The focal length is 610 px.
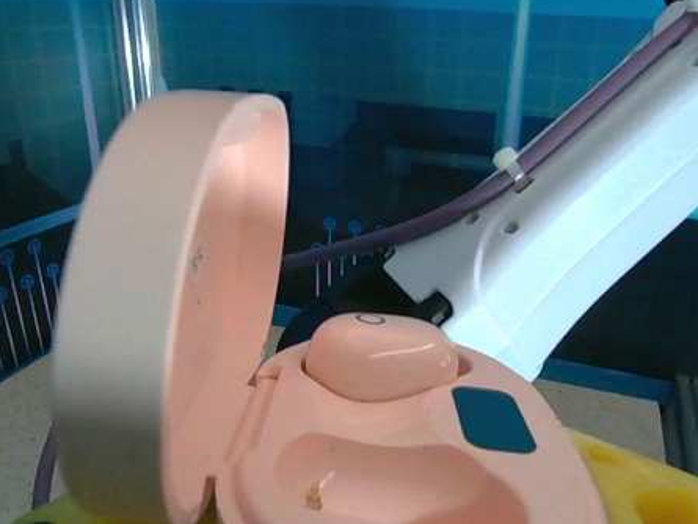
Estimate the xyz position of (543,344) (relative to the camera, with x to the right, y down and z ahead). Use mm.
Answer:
(70, 30, 216)

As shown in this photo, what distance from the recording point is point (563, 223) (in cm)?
20.6

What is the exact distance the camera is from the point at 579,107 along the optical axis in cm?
22.7

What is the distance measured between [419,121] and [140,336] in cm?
70.2

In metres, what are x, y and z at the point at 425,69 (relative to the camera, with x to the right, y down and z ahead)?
(0.090, -0.225, 0.701)

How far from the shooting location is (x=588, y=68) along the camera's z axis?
0.632 metres

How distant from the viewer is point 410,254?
0.766ft

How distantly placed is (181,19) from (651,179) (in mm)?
734

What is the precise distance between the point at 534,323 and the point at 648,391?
1.933 ft

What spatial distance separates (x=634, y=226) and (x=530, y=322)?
53 mm

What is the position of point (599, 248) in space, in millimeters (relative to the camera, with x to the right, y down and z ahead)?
(90, -5, 213)

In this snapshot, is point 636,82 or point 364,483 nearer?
point 364,483

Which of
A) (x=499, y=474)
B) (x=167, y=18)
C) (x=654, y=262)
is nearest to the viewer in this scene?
(x=499, y=474)

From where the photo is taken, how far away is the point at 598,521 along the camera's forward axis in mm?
64

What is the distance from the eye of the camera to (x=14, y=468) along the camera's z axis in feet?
1.919

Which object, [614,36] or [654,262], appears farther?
[654,262]

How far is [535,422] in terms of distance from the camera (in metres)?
0.080

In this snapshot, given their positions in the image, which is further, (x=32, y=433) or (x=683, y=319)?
(x=683, y=319)

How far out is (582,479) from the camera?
0.226ft

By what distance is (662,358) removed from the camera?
0.709m

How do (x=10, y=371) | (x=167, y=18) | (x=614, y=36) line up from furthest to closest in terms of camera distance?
(x=167, y=18) → (x=10, y=371) → (x=614, y=36)

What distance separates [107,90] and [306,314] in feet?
2.244

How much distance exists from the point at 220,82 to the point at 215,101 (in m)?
0.788
